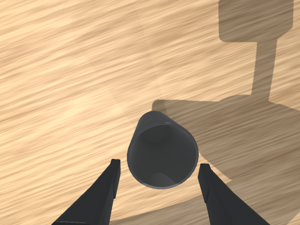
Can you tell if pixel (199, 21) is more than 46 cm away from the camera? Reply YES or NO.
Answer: NO
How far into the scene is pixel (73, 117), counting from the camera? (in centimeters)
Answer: 30.4 cm
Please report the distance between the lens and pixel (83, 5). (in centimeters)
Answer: 27.0 cm
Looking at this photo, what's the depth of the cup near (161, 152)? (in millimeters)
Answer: 286 mm
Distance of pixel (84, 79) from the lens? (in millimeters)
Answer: 292 mm
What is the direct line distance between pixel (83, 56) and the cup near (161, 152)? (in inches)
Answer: 7.2 in
